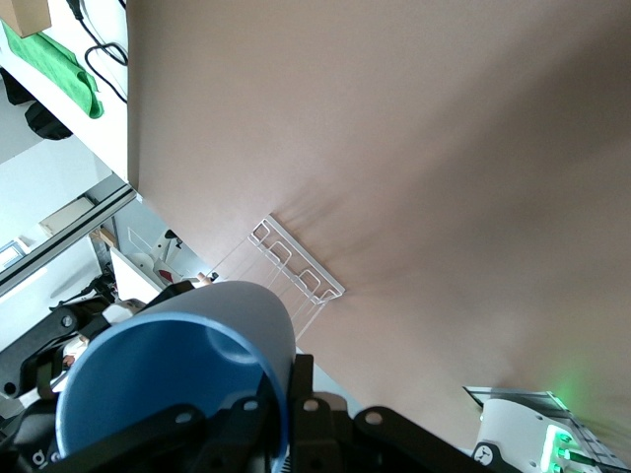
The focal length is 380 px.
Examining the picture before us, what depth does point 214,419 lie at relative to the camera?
4.68 inches

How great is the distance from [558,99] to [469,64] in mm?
84

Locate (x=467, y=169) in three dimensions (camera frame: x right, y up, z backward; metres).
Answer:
(0.173, 0.078, -0.438)

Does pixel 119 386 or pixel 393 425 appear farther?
pixel 119 386

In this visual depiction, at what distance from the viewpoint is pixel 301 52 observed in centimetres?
46.5

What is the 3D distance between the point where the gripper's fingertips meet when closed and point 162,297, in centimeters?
13.0

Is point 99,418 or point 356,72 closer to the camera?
point 99,418

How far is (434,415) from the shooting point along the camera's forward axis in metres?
0.983

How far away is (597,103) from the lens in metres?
0.321

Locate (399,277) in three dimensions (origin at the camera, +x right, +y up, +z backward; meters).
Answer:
(0.141, -0.068, -0.661)

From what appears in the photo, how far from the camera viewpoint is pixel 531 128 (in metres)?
0.365

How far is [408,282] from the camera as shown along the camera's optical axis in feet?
2.145

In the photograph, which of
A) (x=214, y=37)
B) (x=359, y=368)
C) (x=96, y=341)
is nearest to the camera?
(x=96, y=341)

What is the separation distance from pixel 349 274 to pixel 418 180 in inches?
12.08

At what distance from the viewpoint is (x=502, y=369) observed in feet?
2.174

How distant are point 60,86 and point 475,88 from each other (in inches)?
39.55

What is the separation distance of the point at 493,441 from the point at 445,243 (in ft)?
1.270

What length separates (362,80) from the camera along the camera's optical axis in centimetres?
44.1

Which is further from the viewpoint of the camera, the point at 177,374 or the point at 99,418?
the point at 177,374

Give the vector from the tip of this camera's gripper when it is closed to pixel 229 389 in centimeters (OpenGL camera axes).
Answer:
(-3.6, -2.0, -3.5)

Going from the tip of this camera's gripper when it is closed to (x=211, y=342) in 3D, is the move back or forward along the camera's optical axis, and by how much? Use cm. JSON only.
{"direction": "forward", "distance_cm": 4.5}

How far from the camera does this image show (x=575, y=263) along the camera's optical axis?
437mm

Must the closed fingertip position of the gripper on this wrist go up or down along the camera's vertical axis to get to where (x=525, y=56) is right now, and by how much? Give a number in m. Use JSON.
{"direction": "up", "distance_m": 0.218}

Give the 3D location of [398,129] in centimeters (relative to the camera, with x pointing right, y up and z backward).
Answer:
(9.7, 13.0, -45.8)

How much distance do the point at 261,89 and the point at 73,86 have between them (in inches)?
24.30

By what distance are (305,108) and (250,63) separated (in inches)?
3.89

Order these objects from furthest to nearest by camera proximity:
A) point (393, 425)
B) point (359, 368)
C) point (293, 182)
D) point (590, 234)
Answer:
point (359, 368) → point (293, 182) → point (590, 234) → point (393, 425)
